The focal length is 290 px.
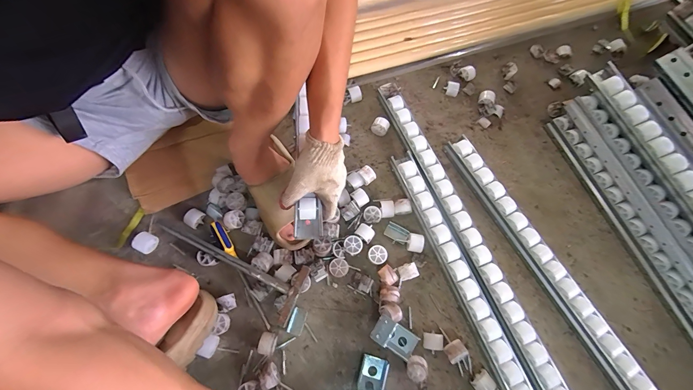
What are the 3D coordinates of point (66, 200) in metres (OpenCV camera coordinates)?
(-0.552, 0.011, 0.577)

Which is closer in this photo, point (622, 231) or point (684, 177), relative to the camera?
point (684, 177)

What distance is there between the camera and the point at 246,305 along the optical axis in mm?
529

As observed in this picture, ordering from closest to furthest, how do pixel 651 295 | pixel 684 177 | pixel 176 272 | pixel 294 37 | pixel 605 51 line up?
pixel 294 37 < pixel 176 272 < pixel 684 177 < pixel 651 295 < pixel 605 51

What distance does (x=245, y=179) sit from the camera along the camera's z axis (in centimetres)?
52.8

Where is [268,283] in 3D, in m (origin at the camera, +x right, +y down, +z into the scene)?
(-0.136, 0.155, 0.512)

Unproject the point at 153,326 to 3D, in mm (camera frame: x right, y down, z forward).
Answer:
(-276, 187, 419)

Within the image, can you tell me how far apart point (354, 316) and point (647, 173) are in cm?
62.0

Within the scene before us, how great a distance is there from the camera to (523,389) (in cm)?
47.7

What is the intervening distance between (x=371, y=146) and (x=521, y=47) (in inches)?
19.87

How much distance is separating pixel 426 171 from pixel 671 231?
0.456 metres

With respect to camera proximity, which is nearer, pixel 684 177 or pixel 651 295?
pixel 684 177

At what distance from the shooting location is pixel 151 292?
0.429m

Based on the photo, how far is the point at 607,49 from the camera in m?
0.773

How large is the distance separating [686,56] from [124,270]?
1048 mm

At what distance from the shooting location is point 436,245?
0.555 m

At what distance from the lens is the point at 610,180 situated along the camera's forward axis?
603 mm

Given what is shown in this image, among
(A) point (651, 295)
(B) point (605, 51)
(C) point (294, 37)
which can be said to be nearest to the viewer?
(C) point (294, 37)

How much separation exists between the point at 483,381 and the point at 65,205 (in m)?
0.839

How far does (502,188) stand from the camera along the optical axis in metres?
0.588

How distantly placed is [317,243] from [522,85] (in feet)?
2.159

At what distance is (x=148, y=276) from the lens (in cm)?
43.8

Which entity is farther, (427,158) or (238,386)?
(427,158)
